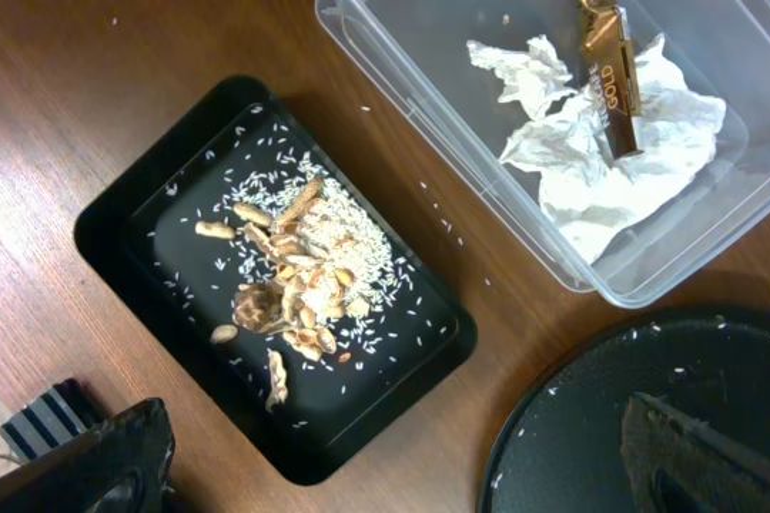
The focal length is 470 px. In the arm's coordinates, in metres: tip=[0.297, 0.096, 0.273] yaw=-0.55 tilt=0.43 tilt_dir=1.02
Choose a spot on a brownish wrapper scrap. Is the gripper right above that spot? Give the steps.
Brownish wrapper scrap: at (606, 47)
Going straight down, the gripper lands at: (399, 292)
Gap right in the picture ≈ 0.148 m
Gap up in the picture ≈ 0.181 m
Picture right, in the arm's axes = (cos(yaw), sin(yaw)) = (cos(-0.55), sin(-0.55)) = (0.853, -0.523)
Picture up, in the arm's axes = (-sin(yaw), cos(yaw)) = (0.523, 0.853)
Move = gap right × picture right + gap up × picture up = 0.148 × (0.853, -0.523) + 0.181 × (0.523, 0.853) = (0.221, 0.077) m
Target = tip + move = (0.297, 0.096) + (0.221, 0.077) = (0.518, 0.173) m
Length of the move = √(0.221² + 0.077²) = 0.234 m
Lined up (within 0.02 m)? 0.234 ≥ 0.02, so no
